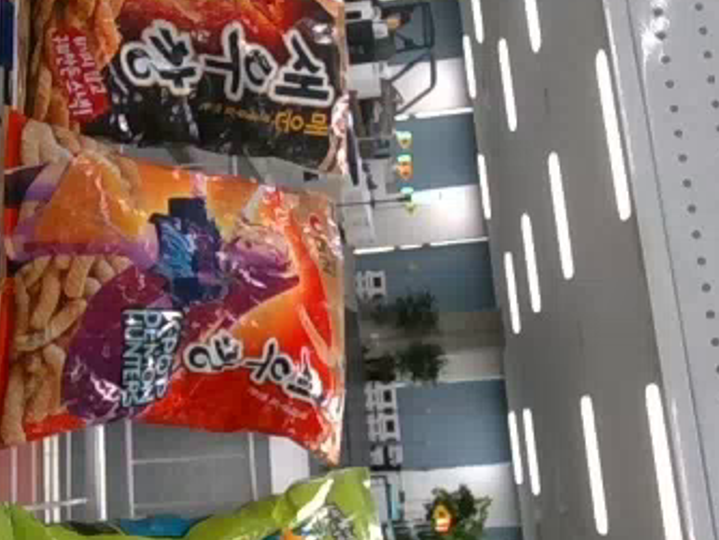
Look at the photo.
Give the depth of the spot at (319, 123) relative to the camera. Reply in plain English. The estimated depth of the spot at (319, 123) from the camera is 52 centimeters.
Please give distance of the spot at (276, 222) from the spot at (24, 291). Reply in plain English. A string stretched from the spot at (276, 222) to the spot at (24, 291) would measure 15 centimeters.
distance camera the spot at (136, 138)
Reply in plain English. From the lens, the spot at (136, 138) is about 48 centimeters away.
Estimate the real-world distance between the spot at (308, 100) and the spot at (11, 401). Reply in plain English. The spot at (308, 100) and the spot at (11, 401) are 24 centimeters apart.
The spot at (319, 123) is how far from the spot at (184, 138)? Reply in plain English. Measured point to point, the spot at (184, 138) and the spot at (319, 123) are 8 centimeters apart.
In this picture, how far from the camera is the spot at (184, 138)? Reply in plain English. Along the camera's viewing axis, the spot at (184, 138) is 49 centimeters out.
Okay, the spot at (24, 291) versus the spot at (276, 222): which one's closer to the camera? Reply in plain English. From the camera's viewpoint, the closer of the spot at (24, 291) and the spot at (276, 222) is the spot at (24, 291).
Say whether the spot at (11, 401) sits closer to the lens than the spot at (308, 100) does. yes
